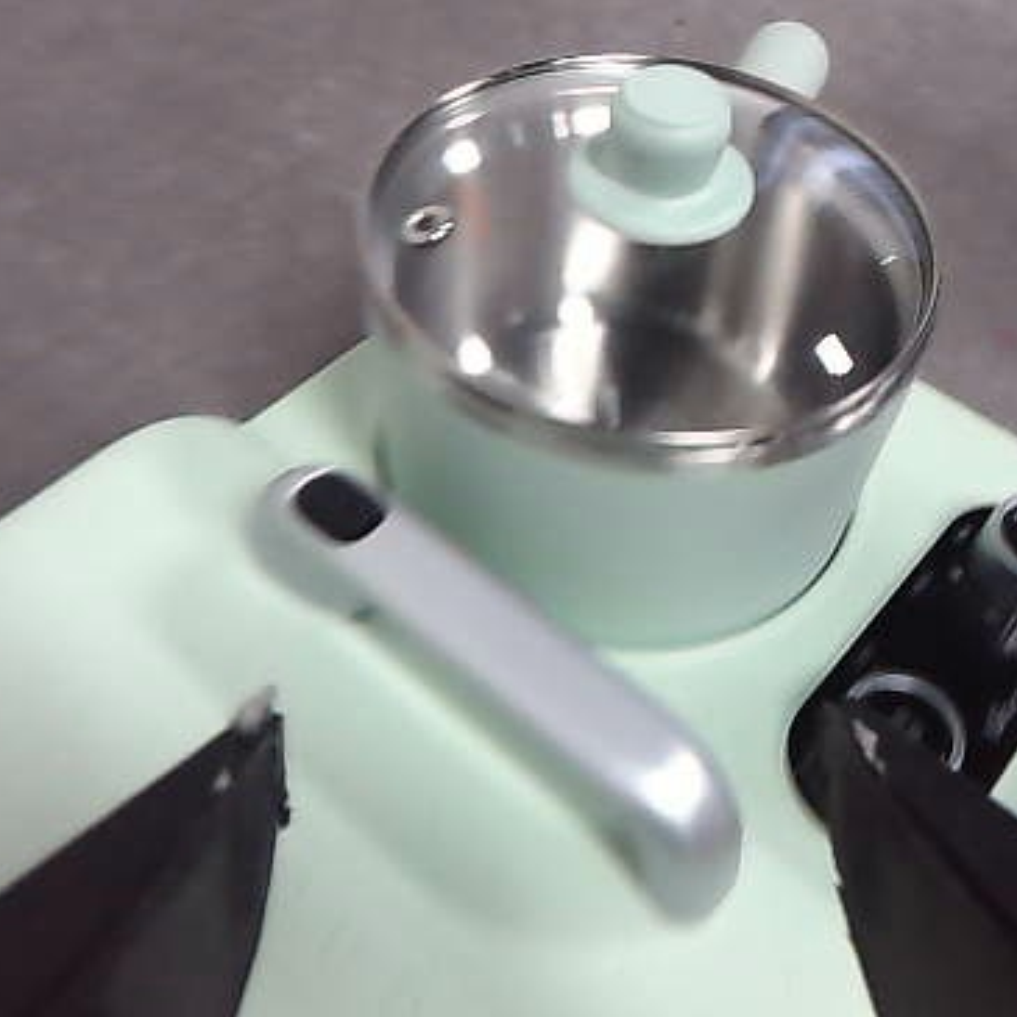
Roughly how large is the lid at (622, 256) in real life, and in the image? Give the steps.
Actual size ≈ 15.2 cm
Opposite edges: (362, 228), (935, 291)
Apparent size = √((935 − 362)² + (291 − 228)²) = 576 px
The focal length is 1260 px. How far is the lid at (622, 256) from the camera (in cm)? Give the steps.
Depth = focal length × actual size / apparent size = 1260 × 15.2 / 576 = 33.2 cm
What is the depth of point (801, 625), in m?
0.369
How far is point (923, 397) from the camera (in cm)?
43.5
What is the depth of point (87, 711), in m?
0.306
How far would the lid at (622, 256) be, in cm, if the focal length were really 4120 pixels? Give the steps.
Depth = focal length × actual size / apparent size = 4120 × 15.2 / 576 = 108.7 cm
